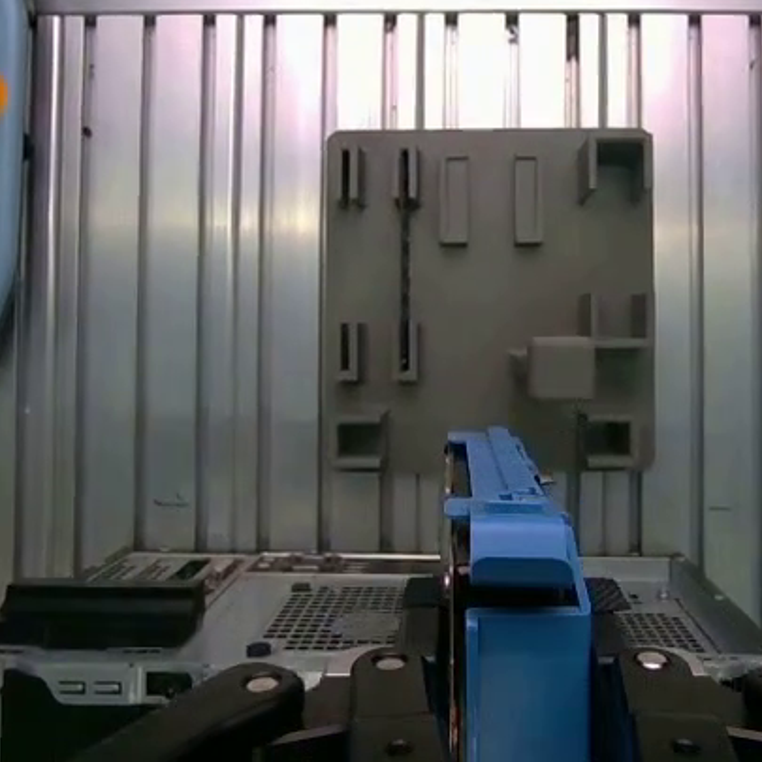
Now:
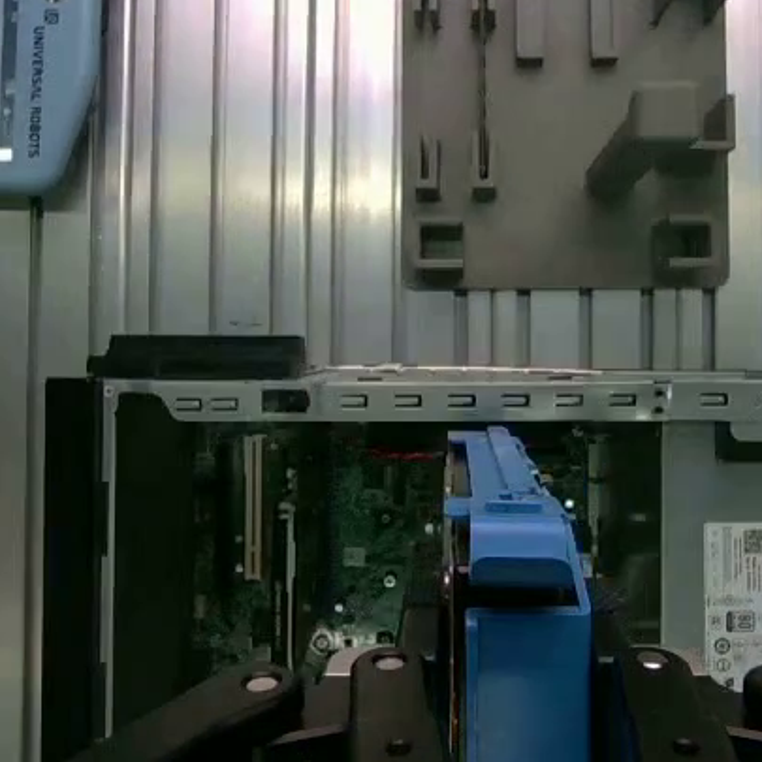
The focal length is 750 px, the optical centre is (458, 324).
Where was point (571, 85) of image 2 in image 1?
[495, 268]
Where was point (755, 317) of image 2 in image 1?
[680, 499]
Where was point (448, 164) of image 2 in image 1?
[373, 346]
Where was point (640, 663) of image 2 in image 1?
on the gripper
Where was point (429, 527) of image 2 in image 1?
hidden
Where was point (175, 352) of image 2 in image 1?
[68, 613]
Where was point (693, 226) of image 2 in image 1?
[613, 423]
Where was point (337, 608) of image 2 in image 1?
out of view
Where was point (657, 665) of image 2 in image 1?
on the gripper
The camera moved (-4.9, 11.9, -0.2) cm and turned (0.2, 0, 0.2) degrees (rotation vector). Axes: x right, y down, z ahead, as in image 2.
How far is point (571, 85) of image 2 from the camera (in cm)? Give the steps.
Same point in image 1: (495, 268)
Lens distortion: small
Corrected for the turn = (495, 268) rotated by (-0.2, 0, -0.2) degrees = (495, 271)
Disparity in y = 271 - 85 = 186 px
Pixels from centre = 271 - 324 = -53 px
Depth = (focal length · move down - pixels from centre · move ahead) / disparity = (750 · 11.9 - (-53) · (-0.2)) / 186 = (8925 - 10.6) / 186 = 8914.4 / 186 = 47.9 cm
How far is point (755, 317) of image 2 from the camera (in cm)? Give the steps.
Same point in image 1: (680, 499)
Lens distortion: small
Corrected for the turn = (680, 499) rotated by (-0.2, 0, -0.2) degrees = (681, 501)
Disparity in y = 501 - 317 = 184 px
Pixels from centre = 501 - 324 = 177 px
Depth = (focal length · move down - pixels from centre · move ahead) / disparity = (750 · 11.9 - 177 · (-0.2)) / 184 = (8925 - (-35.4)) / 184 = 8960.4 / 184 = 48.7 cm
